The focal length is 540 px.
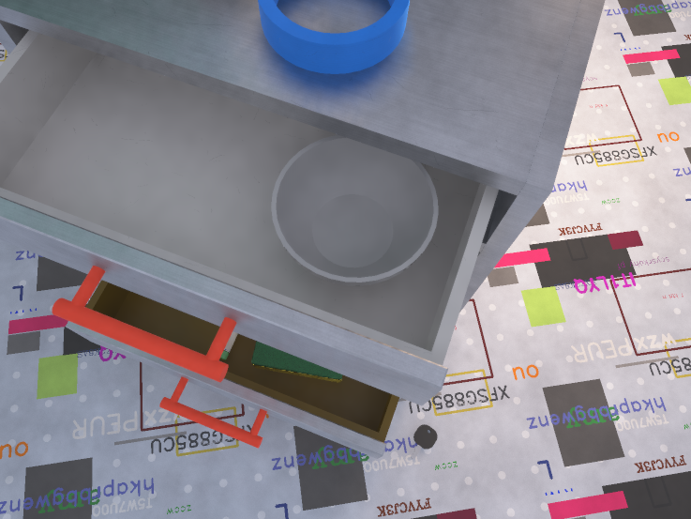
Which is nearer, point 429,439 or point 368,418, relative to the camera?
point 368,418

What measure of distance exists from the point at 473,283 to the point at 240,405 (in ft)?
1.219

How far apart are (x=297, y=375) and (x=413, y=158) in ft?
1.129

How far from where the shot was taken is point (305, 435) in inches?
26.53

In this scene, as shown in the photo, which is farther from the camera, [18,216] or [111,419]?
[111,419]

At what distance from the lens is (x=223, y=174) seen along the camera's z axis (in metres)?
0.399

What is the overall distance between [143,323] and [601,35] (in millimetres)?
864

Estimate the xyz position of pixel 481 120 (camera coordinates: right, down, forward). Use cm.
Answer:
(8.0, -8.2, 32.2)

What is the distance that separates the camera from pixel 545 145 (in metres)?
0.316

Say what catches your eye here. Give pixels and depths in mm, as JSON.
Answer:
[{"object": "bowl", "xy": [353, 211], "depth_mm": 385}, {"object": "key", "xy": [424, 438], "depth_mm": 673}]

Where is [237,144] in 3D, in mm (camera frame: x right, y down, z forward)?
(-81, -86, 409)

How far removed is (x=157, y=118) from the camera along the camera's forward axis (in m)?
0.416

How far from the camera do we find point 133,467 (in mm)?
655

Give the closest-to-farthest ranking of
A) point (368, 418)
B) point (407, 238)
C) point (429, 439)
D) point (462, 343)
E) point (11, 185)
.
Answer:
point (407, 238) < point (11, 185) < point (368, 418) < point (429, 439) < point (462, 343)

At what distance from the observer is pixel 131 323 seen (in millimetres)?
617

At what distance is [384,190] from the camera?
384 millimetres

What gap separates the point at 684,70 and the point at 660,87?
0.060 m

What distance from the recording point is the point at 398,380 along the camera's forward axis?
300 mm
